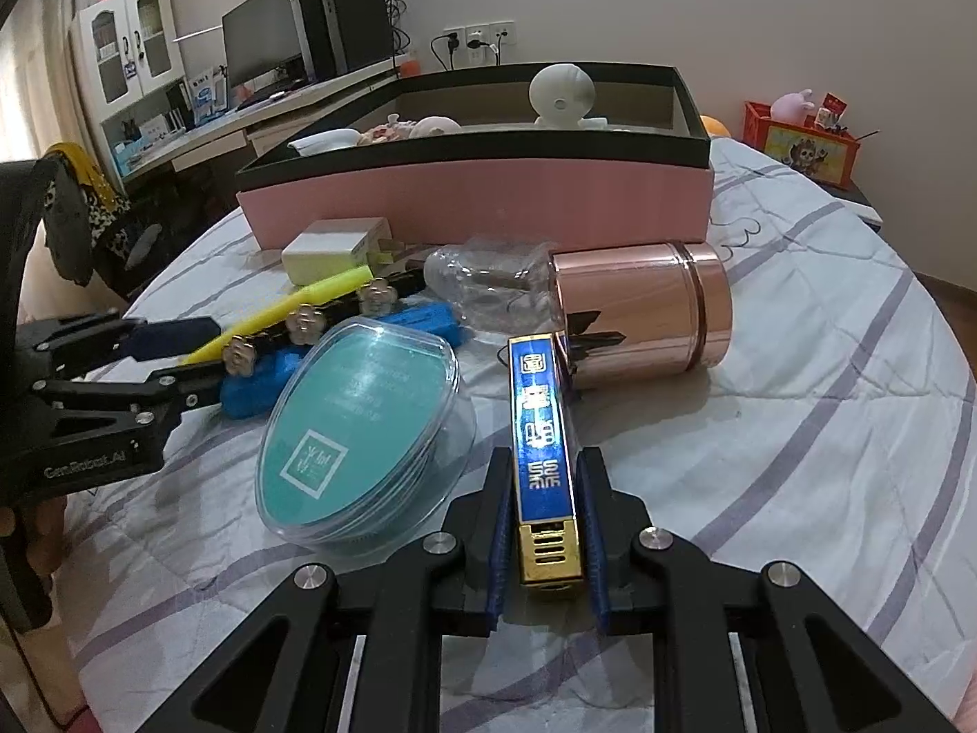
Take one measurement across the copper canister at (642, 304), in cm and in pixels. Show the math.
Real size ≈ 4.0 cm
Edges: (633, 246), (654, 376)
Size in pixels = √((654 − 633)² + (376 − 246)²) = 132 px
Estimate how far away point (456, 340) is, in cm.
15.8
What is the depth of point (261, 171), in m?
0.197
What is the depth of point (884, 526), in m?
0.089
